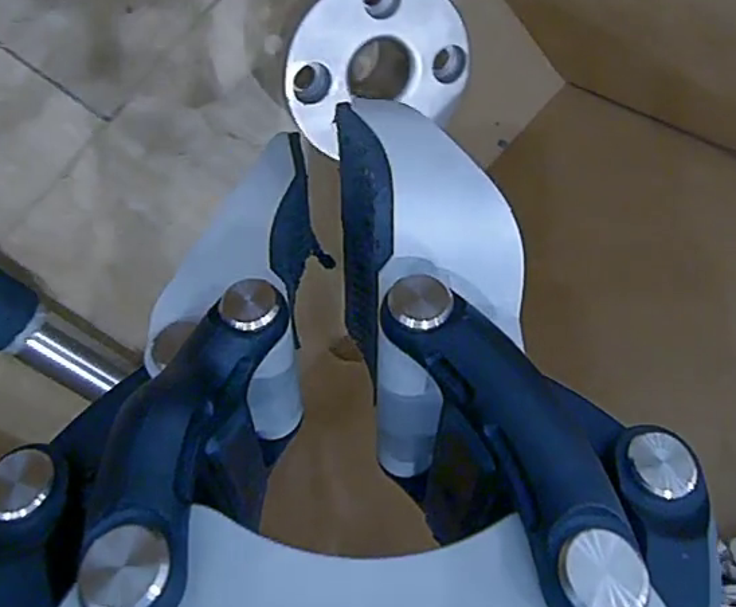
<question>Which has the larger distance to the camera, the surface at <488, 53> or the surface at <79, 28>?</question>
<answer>the surface at <488, 53></answer>
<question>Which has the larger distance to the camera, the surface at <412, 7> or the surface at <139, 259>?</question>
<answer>the surface at <139, 259></answer>
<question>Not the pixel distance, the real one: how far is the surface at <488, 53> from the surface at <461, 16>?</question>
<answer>about 17mm</answer>
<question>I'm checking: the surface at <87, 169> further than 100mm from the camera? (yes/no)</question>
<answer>yes</answer>
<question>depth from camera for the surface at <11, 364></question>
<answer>about 210mm</answer>
